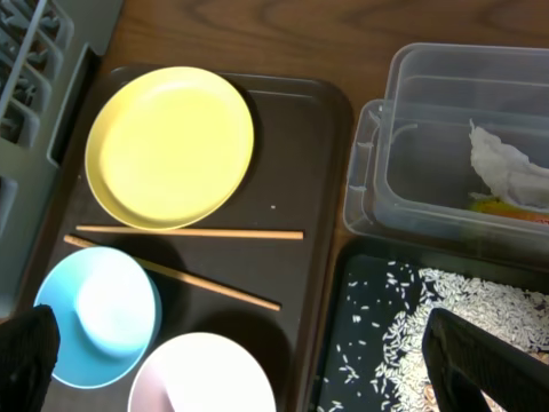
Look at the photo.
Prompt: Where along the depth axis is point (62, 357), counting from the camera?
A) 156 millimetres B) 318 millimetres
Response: B

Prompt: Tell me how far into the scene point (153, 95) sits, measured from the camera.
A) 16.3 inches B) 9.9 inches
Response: A

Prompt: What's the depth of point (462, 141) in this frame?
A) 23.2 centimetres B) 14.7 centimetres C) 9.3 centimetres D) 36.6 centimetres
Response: D

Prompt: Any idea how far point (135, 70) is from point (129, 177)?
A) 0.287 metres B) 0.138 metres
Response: B

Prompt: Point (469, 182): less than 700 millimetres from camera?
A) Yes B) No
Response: A

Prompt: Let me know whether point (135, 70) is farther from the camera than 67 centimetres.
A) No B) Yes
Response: A

